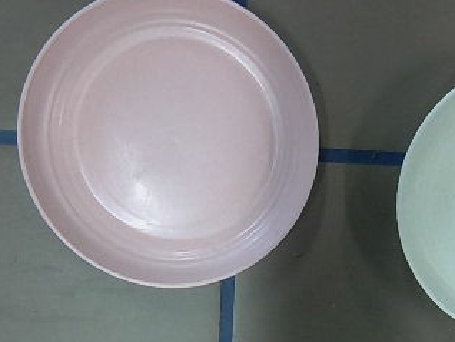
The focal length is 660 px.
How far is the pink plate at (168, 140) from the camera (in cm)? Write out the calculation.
Real size ≈ 20.3 cm
Edge pixels: (19, 136), (316, 136)
Apparent size = 316 - 19 = 297 px
Depth = focal length × real size / apparent size = 660 × 20.3 / 297 = 45.1 cm
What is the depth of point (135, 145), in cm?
47.1
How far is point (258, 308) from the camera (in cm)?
50.0
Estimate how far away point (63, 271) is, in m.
0.49
